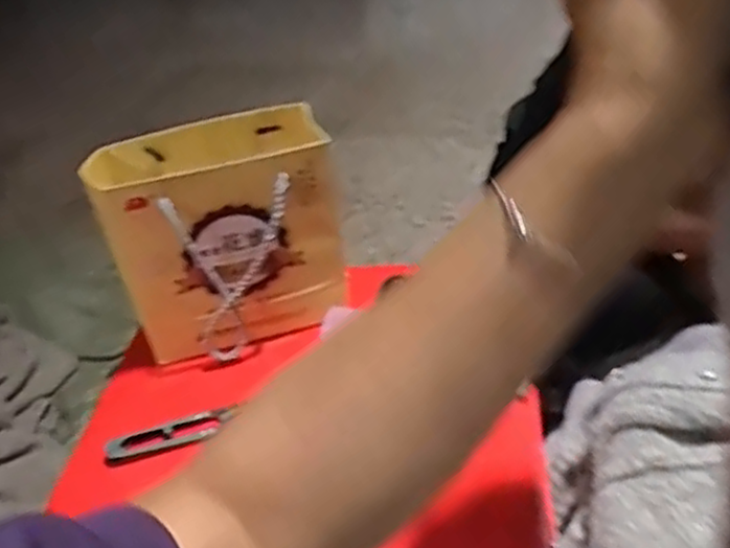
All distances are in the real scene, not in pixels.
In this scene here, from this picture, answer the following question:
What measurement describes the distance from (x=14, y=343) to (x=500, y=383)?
114.2 centimetres

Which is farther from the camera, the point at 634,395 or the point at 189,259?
the point at 634,395

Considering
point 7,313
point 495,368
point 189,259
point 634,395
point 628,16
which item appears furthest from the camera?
point 7,313

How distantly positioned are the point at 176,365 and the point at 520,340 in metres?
0.36

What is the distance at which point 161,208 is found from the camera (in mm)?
510

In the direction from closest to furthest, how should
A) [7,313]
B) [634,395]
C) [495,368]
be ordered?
[495,368] → [634,395] → [7,313]

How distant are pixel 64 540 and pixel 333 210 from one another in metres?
0.35

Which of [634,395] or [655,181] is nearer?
[655,181]

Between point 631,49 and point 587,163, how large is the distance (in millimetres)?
36

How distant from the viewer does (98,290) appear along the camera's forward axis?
1476 mm

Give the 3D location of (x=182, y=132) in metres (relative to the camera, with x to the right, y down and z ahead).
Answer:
(-0.130, -0.101, 0.559)

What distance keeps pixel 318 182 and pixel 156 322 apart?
15.3cm

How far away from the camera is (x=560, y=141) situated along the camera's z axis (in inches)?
9.75

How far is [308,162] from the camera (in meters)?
0.53

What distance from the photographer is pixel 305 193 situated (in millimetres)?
538

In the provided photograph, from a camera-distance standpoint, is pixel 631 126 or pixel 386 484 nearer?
pixel 631 126

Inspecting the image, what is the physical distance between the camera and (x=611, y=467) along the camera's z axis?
56.8 cm

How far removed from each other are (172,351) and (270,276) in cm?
9.3

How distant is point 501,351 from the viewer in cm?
27.5

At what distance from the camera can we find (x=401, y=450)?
0.28 m

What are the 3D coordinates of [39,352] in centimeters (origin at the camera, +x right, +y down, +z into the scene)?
(-51.9, 12.6, 124.6)

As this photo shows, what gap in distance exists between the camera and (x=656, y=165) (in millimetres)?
256

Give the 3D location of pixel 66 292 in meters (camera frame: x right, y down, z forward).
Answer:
(-0.551, 0.034, 1.445)
